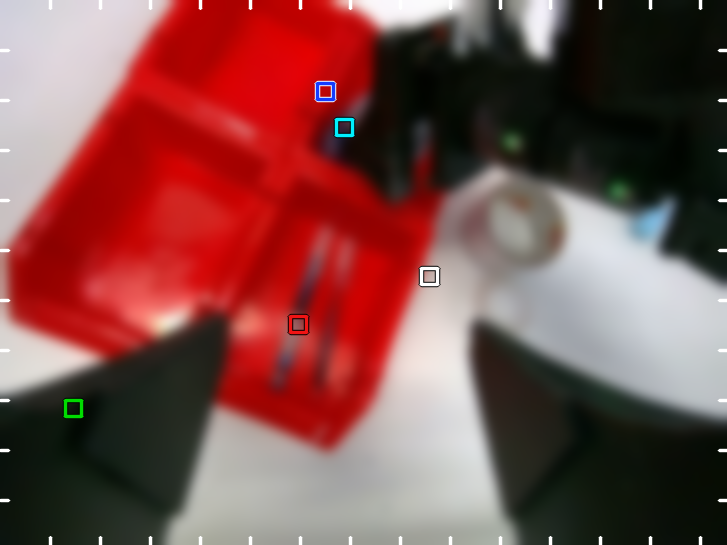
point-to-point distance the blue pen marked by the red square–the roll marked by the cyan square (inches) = 6.2
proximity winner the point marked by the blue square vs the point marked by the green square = point marked by the green square
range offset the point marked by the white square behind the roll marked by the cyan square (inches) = 3.5
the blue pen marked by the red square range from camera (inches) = 14.3
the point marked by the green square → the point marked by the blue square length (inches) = 12.2
